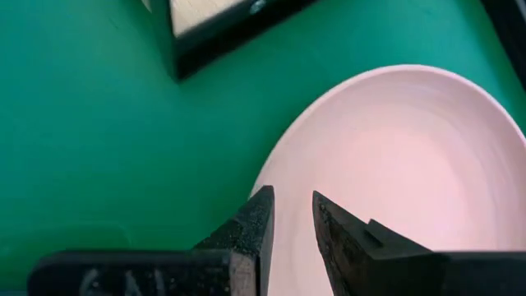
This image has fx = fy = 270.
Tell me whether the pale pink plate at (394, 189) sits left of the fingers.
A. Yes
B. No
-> B
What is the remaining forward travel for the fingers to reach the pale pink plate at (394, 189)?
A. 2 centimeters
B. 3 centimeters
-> B
